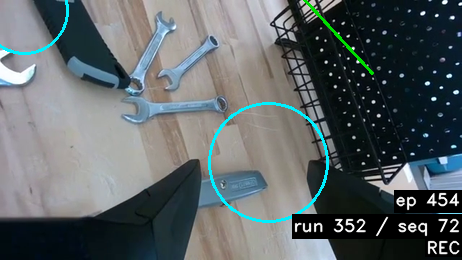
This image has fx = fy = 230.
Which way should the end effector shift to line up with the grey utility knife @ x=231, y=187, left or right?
left
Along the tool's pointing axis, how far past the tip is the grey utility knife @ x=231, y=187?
4.4in
